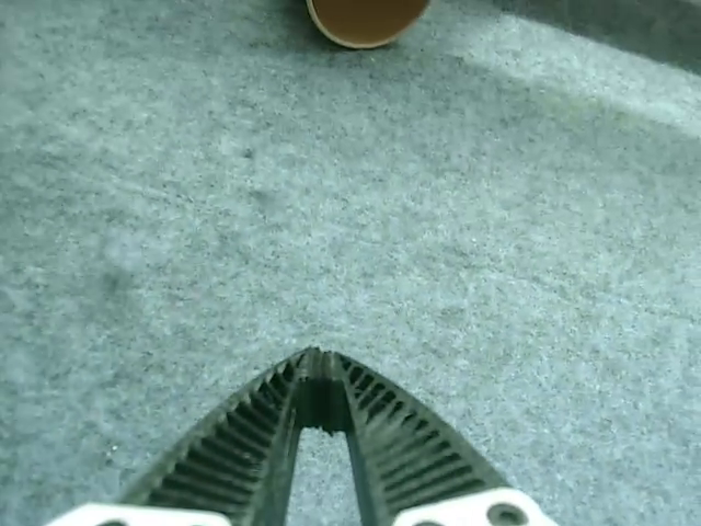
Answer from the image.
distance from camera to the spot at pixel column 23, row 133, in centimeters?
Looks like 19 cm.
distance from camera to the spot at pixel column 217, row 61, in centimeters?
Looks like 24 cm.
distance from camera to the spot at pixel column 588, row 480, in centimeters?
Looks like 19 cm.
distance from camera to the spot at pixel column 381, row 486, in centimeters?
Looks like 8 cm.
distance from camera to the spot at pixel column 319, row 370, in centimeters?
Looks like 11 cm.
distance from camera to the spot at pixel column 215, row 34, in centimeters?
Looks like 25 cm.
